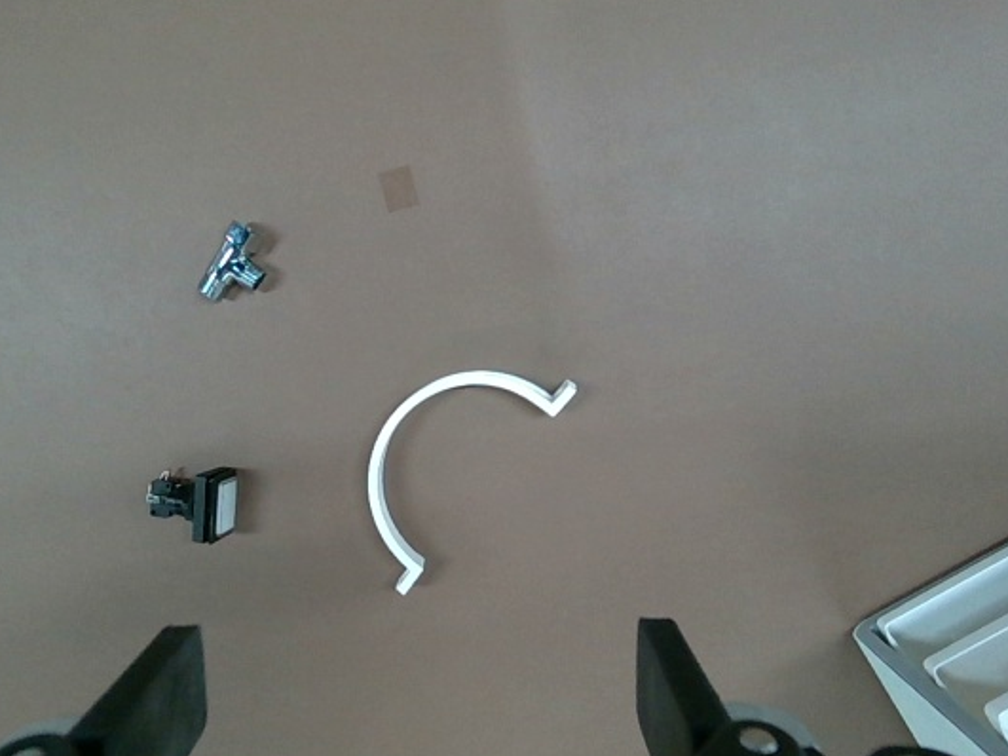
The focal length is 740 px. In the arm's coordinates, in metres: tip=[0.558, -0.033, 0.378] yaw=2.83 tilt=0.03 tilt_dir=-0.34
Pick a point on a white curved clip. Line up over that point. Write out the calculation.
White curved clip: pixel (475, 378)
Where the gripper would land: (472, 398)
Error right in the image ≈ 0.003 m
Error up in the image ≈ 0.016 m
Image right, in the arm's axes = (cos(yaw), sin(yaw)) = (cos(2.83), sin(2.83)) = (-0.952, 0.307)
Image up, in the arm's axes = (-sin(yaw), cos(yaw)) = (-0.307, -0.952)
Move = error right · image right + error up · image up = 0.003 · (-0.952, 0.307) + 0.016 · (-0.307, -0.952) = (-0.008, -0.014) m
New position = tip + move = (0.558, -0.033) + (-0.008, -0.014) = (0.550, -0.047) m
Length of the move = √((-0.008)² + (-0.014)²) = 0.016 m
Lined up already (within 0.02 m)? 0.016 < 0.02, so yes
